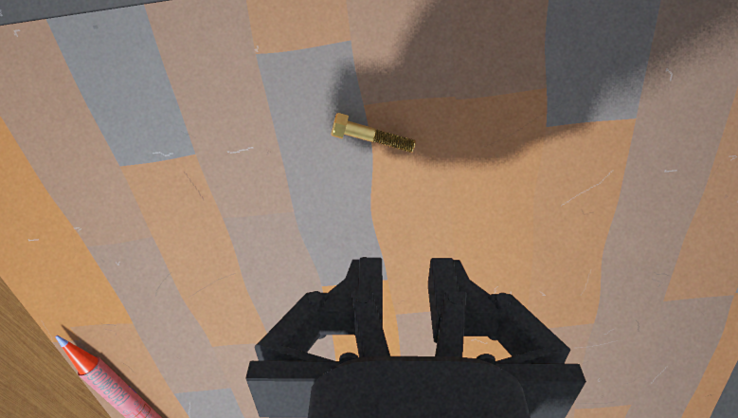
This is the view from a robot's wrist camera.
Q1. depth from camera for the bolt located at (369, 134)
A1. Close to 18.5 centimetres.

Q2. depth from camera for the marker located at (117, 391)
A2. Close to 27.9 centimetres.

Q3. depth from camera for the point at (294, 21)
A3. Close to 16.8 centimetres.

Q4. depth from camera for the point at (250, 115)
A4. Close to 18.9 centimetres.

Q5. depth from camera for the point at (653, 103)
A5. Close to 18.3 centimetres.

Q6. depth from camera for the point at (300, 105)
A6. Close to 18.6 centimetres.

